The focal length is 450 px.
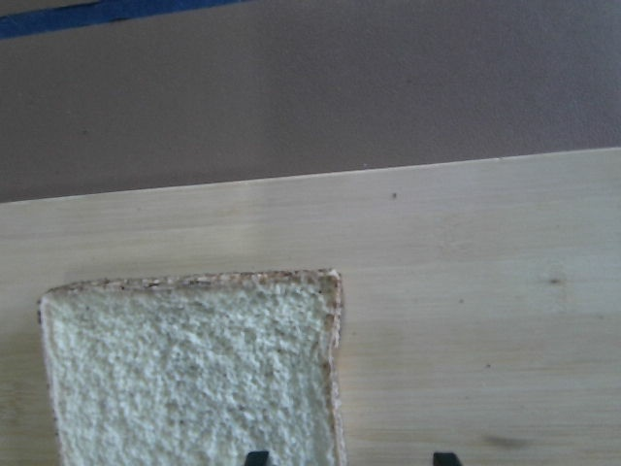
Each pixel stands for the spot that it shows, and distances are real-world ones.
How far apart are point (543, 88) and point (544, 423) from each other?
0.393 ft

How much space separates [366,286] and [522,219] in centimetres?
5.9

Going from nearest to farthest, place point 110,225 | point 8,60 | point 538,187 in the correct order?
1. point 538,187
2. point 110,225
3. point 8,60

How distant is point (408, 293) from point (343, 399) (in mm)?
45

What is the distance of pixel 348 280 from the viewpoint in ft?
0.535

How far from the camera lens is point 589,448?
0.501 ft

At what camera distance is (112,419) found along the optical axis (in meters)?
0.163

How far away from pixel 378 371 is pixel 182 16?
161 millimetres

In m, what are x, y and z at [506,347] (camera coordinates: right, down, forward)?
(0.067, 0.040, 0.156)

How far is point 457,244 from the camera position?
0.518 feet

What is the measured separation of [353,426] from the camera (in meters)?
0.163

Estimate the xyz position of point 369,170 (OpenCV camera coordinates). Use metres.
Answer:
(0.021, -0.022, 0.163)

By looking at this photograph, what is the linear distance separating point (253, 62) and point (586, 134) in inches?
5.10

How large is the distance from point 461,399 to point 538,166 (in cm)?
8.5

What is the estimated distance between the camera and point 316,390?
154mm

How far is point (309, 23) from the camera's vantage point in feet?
0.584

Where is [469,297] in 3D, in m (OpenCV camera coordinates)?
(0.055, 0.023, 0.157)

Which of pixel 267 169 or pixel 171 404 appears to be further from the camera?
pixel 267 169

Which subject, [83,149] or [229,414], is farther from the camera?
[83,149]

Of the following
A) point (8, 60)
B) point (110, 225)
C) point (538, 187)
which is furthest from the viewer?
point (8, 60)

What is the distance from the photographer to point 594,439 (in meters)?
0.153

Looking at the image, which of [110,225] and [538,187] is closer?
[538,187]

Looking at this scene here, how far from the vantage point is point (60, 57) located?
194 millimetres
